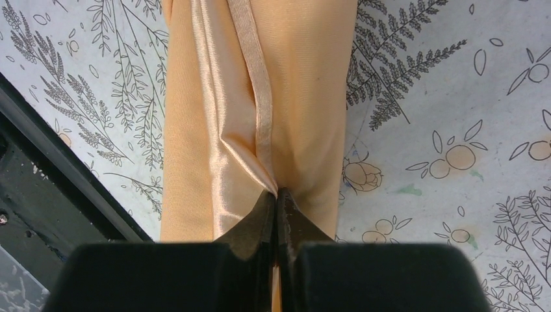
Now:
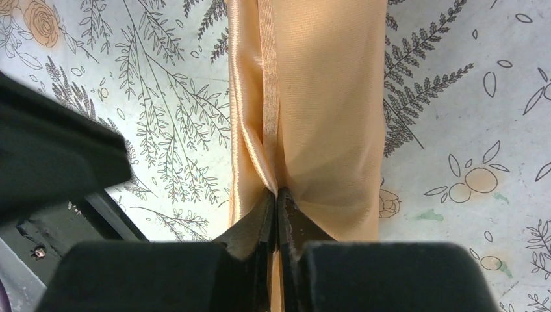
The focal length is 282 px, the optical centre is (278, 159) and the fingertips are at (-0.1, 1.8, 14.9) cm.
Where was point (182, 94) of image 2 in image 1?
[163, 53]
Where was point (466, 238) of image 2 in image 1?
[440, 212]
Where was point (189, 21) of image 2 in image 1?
out of view
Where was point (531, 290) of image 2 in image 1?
[492, 260]
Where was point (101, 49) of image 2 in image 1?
out of view
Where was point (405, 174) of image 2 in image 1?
[389, 149]
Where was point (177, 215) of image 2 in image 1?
[154, 183]
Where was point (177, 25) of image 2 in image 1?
out of view
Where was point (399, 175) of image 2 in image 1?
[384, 149]
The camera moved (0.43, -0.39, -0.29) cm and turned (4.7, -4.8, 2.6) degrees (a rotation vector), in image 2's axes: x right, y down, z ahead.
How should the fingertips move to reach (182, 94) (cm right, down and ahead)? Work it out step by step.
In image 1: (163, 53)
Lens distortion: small
Without the rotation = (163, 53) rotated by (-4.7, 4.8, -2.6) degrees = (188, 86)
Parallax in y = 86 - 94 = -8 px, too small to triangulate
Estimated depth ≈ 15.7 cm
Right of the camera = (x - centre x) × depth / focal length = (182 - 278) × 15.7 / 282 = -5.3 cm
Down from the camera = (y - centre y) × depth / focal length = (94 - 159) × 15.7 / 282 = -3.6 cm
From the fingertips = (right, down, depth) - fingertips = (-5.3, -3.6, 15.7) - (-0.1, 1.8, 14.9) = (-5.2, -5.4, 0.8) cm
Is that point where the fingertips would close? no
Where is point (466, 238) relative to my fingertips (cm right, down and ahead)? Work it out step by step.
In image 1: (440, 212)
Lens distortion: small
Without the rotation = (440, 212) rotated by (-4.7, 4.8, -2.6) degrees = (480, 231)
Parallax in x = 480 - 466 = 14 px
Pixels from centre = 480 - 278 = 202 px
Depth = (focal length × move right - pixels from centre × move ahead) / parallax = (282 × 0.43 - 202 × (-0.29)) / 14 = (121.26 - (-58.58)) / 14 = 179.84 / 14 = 12.8 cm
Right of the camera = (x - centre x) × depth / focal length = (466 - 278) × 12.8 / 282 = 8.5 cm
Down from the camera = (y - centre y) × depth / focal length = (238 - 159) × 12.8 / 282 = 3.6 cm
From the fingertips = (right, down, depth) - fingertips = (8.5, 3.6, 12.8) - (-0.1, 1.8, 14.9) = (8.6, 1.8, -2.1) cm
Is that point where the fingertips would close? no
